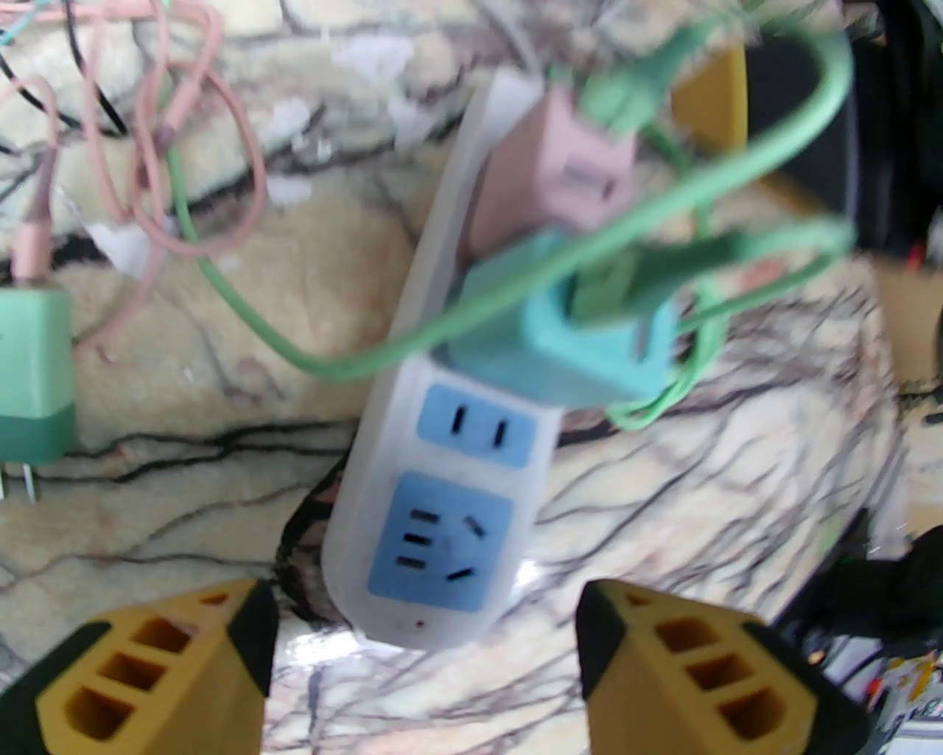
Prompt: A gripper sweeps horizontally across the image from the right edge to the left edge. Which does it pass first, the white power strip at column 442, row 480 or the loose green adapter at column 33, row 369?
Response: The white power strip.

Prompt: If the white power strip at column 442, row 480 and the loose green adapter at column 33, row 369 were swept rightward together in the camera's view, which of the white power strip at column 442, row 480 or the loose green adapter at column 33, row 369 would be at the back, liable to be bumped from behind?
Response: The loose green adapter.

